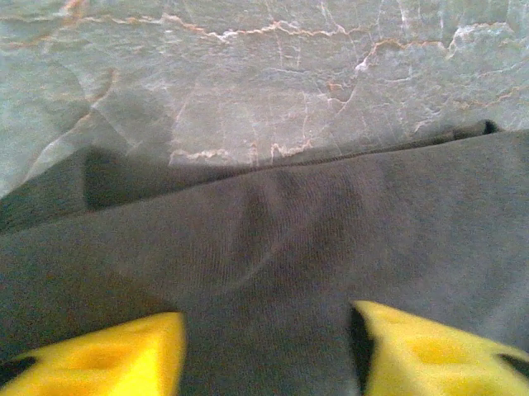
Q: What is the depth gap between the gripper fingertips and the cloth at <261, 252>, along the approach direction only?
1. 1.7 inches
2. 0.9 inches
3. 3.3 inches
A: 2. 0.9 inches
